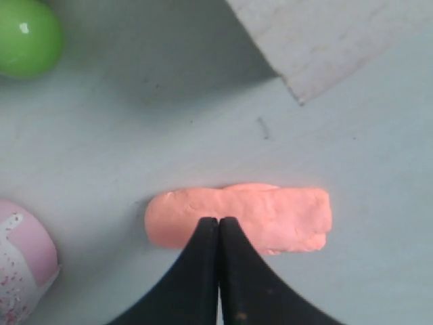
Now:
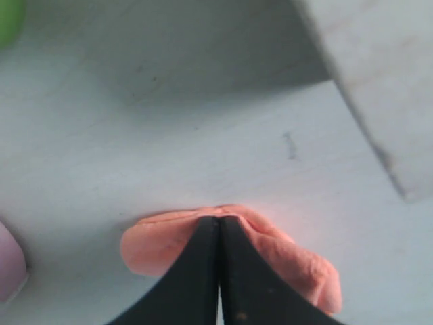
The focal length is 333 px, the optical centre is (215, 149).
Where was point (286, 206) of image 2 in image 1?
[269, 176]
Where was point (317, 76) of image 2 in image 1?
[272, 76]
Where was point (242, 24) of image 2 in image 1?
[218, 48]
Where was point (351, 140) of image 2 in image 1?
[304, 118]
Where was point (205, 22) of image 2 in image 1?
[195, 50]
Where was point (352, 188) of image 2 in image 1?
[314, 156]
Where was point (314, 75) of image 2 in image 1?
[270, 75]
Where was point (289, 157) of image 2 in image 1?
[264, 137]
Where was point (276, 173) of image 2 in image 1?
[257, 151]
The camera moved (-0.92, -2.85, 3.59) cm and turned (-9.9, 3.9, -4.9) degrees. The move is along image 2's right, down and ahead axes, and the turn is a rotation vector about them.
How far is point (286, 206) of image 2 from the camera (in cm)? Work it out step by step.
Same point in image 1: (269, 176)
Lens distortion: small
Without the rotation = (269, 176) rotated by (9.9, -3.9, 4.9) degrees = (246, 122)
Parallax in y = 122 - 206 = -84 px
Pixels from centre = 122 - 149 = -27 px
Depth = (focal length * move down - pixels from centre * move ahead) / parallax = (333 * (-2.85) - (-27) * 3.59) / (-84) = (-949.05 - (-96.93)) / (-84) = -852.12 / (-84) = 10.1 cm
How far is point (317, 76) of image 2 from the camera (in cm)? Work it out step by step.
Same point in image 1: (272, 76)
Lens distortion: small
Without the rotation = (272, 76) rotated by (9.9, -3.9, 4.9) degrees = (260, 18)
Parallax in y = 18 - 76 = -58 px
Pixels from centre = 18 - 149 = -131 px
Depth = (focal length * move down - pixels from centre * move ahead) / parallax = (333 * (-2.85) - (-131) * 3.59) / (-58) = (-949.05 - (-470.29)) / (-58) = -478.76 / (-58) = 8.3 cm
